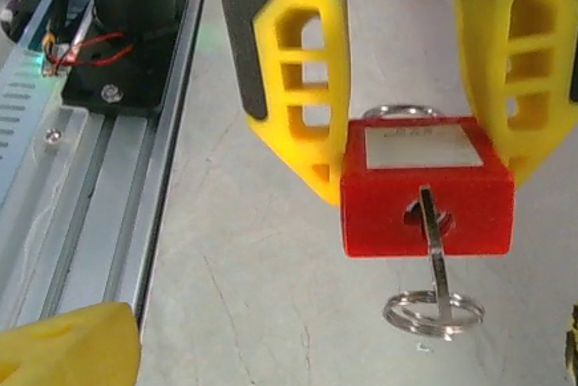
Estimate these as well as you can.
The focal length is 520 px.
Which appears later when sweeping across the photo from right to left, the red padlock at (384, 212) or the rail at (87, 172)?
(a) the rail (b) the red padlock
a
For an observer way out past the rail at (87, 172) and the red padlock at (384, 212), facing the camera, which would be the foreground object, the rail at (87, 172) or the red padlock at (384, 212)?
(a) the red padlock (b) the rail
b
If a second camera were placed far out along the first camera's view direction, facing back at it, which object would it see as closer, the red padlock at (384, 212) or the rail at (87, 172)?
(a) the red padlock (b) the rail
b
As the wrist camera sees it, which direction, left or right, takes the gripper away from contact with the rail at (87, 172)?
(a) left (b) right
b
